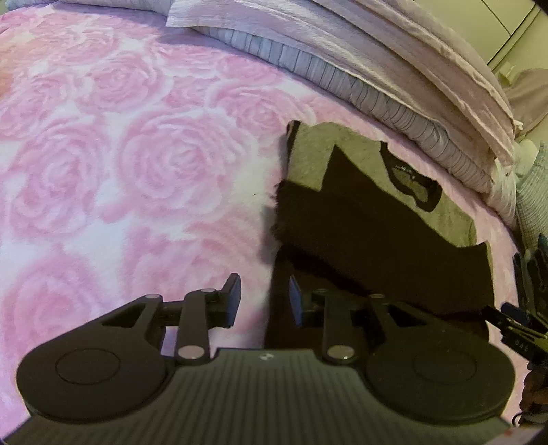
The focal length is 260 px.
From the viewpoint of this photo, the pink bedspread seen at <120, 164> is 8 inches away.
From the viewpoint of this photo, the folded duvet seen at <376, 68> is 13 inches away.
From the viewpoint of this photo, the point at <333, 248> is 8 inches away.
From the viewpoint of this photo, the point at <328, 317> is 3 inches away.
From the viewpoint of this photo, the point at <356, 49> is 13 inches away.
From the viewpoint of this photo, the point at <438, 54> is 11 inches away.
